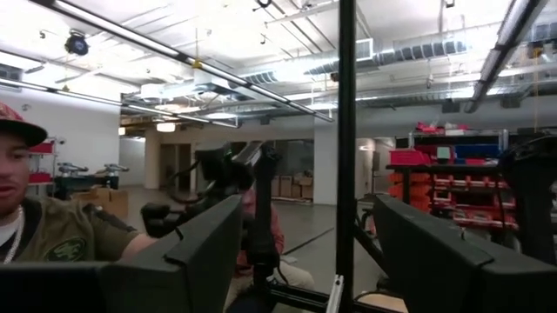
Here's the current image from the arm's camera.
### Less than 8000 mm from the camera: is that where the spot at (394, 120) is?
yes

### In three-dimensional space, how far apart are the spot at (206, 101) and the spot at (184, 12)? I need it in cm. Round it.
237 cm

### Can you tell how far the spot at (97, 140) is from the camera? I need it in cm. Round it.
509 cm

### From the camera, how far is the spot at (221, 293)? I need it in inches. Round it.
3 in

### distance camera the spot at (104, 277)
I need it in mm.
36 mm

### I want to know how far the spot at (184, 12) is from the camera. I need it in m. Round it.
3.17 m

